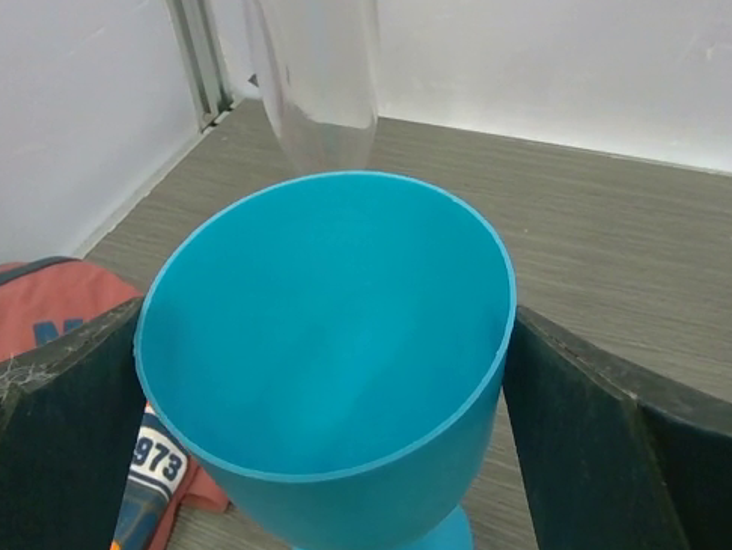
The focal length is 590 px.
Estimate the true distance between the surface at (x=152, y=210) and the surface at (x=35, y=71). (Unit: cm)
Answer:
roughly 13.1 cm
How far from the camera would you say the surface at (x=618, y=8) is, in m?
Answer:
roughly 0.416 m
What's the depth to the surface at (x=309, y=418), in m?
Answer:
roughly 0.183 m
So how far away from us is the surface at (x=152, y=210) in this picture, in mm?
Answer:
roughly 458 mm
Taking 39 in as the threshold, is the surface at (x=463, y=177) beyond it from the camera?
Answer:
nope
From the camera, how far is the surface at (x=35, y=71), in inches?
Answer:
roughly 16.3 in
